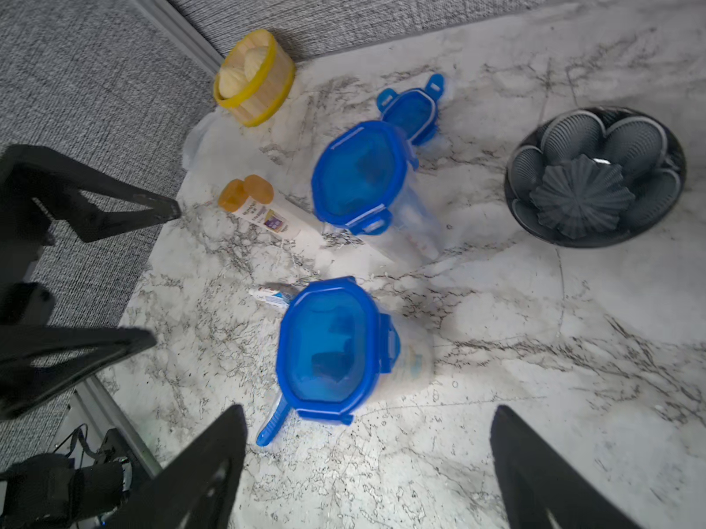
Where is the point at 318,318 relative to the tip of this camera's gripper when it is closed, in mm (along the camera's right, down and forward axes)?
(-30, -14, 113)

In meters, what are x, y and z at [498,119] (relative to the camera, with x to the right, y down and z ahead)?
(0.173, -0.162, 0.338)

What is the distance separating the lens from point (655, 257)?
0.751 feet

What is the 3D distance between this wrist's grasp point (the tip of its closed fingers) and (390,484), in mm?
248

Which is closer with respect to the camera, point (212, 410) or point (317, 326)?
point (317, 326)

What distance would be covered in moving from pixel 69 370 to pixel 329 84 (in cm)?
52.4

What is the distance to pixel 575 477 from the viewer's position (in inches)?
2.51

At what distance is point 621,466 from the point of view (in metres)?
0.209

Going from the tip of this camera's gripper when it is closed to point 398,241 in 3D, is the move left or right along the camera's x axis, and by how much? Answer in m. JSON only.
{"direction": "right", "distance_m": 0.037}

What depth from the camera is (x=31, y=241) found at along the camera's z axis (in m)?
0.173

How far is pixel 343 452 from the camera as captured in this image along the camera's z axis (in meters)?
0.326

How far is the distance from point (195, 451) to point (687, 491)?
30.2cm

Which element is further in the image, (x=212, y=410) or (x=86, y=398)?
(x=86, y=398)

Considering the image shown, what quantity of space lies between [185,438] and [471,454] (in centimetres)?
41.8

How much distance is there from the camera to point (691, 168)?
23.1cm

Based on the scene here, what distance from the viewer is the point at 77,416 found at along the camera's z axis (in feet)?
2.130

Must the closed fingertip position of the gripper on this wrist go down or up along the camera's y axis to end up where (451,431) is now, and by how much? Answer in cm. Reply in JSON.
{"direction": "down", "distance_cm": 9.7}

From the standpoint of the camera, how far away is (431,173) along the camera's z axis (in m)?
0.366

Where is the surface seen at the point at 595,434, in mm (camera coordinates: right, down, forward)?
(188, 122, 221)

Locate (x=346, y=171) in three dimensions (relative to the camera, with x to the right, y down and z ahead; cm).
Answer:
(-0.5, -7.3, 24.6)

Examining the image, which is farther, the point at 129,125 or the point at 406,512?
the point at 129,125

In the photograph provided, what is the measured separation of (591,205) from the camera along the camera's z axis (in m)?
0.250

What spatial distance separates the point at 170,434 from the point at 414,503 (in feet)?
1.317

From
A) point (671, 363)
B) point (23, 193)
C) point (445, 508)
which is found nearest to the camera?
point (23, 193)

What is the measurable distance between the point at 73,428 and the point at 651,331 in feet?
3.074

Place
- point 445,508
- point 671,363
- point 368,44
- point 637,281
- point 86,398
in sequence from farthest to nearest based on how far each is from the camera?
point 86,398 → point 368,44 → point 445,508 → point 637,281 → point 671,363

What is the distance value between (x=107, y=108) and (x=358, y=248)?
2.138ft
